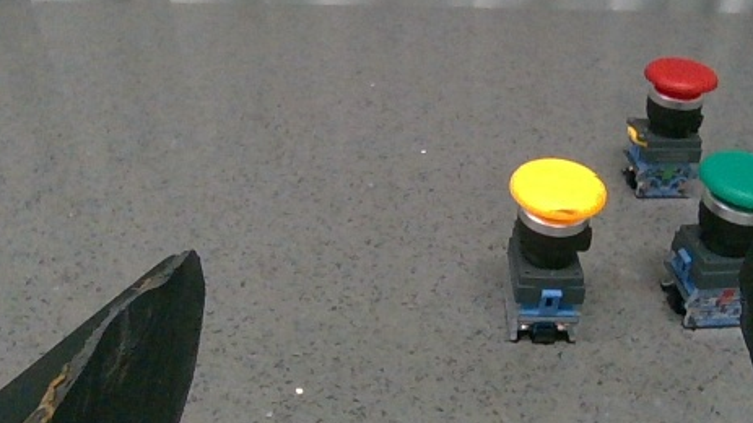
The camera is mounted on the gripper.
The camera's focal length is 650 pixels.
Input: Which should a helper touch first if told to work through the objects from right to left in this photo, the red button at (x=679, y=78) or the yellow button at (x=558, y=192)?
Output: the red button
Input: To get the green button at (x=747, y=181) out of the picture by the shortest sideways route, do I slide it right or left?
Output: right
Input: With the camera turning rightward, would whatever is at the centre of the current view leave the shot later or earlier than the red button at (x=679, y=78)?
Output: earlier
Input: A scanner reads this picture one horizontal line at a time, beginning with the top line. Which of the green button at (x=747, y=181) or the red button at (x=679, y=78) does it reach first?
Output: the red button
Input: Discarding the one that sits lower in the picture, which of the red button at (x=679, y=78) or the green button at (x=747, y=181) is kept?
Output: the red button
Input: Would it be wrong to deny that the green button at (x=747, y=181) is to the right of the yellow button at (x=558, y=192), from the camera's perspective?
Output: yes
